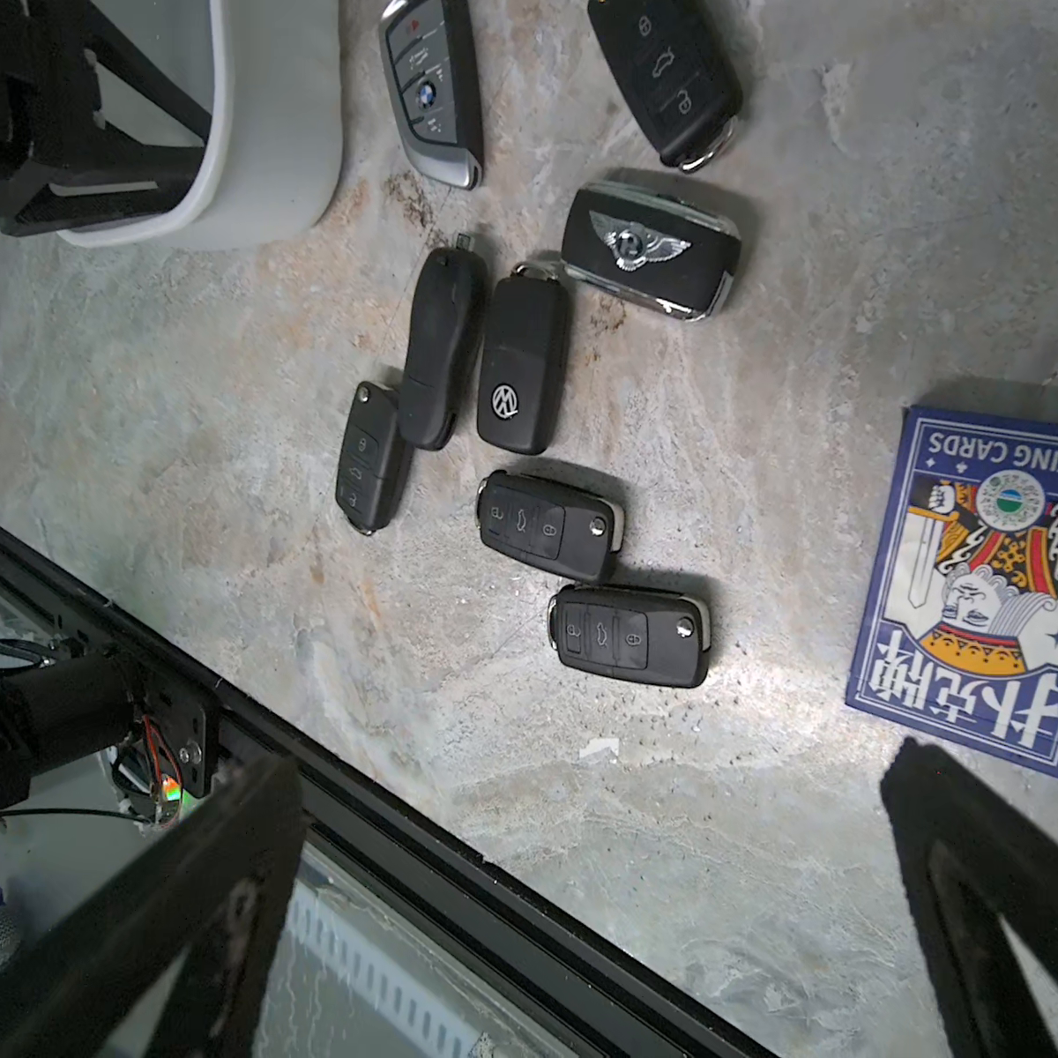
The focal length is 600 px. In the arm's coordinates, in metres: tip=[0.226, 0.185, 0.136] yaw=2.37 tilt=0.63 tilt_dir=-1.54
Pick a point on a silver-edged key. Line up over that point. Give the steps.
Silver-edged key: at (428, 91)
Where the gripper would land: (767, 662)
Error right in the picture: about -0.136 m
Error up in the picture: about 0.211 m
Picture right, in the arm's axes = (cos(yaw), sin(yaw)) = (cos(2.37), sin(2.37)) = (-0.717, 0.697)
Picture up, in the arm's axes = (-sin(yaw), cos(yaw)) = (-0.697, -0.717)
Move = error right * picture right + error up * picture up = -0.136 * (-0.717, 0.697) + 0.211 * (-0.697, -0.717) = (-0.050, -0.246) m
Target = tip + move = (0.226, 0.185) + (-0.050, -0.246) = (0.176, -0.061) m
Length of the move = sqrt((-0.050)^2 + (-0.246)^2) = 0.251 m
Lined up already (within 0.02 m)? 0.251 >= 0.02, so no
